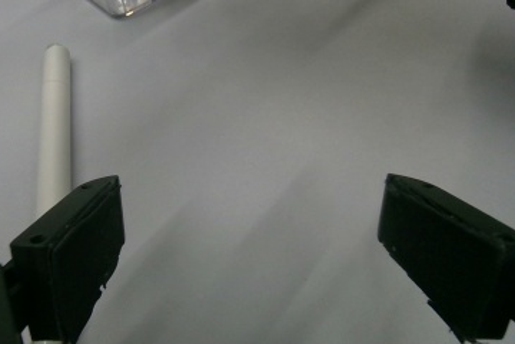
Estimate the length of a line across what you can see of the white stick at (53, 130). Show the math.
Actual size: about 1.2 cm
Edge pixels: (40, 130), (68, 132)
Size in the image = sqrt((68 - 40)^2 + (132 - 130)^2) = 28 px
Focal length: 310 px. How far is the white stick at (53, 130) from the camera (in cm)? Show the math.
Distance from the camera = focal length * actual size / size in the image = 310 * 1.2 / 28 = 13.3 cm
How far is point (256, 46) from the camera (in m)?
0.178
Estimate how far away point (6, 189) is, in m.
0.133
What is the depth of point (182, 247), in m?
0.121
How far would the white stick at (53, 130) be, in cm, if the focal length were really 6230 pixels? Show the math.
Distance from the camera = focal length * actual size / size in the image = 6230 * 1.2 / 28 = 267.0 cm
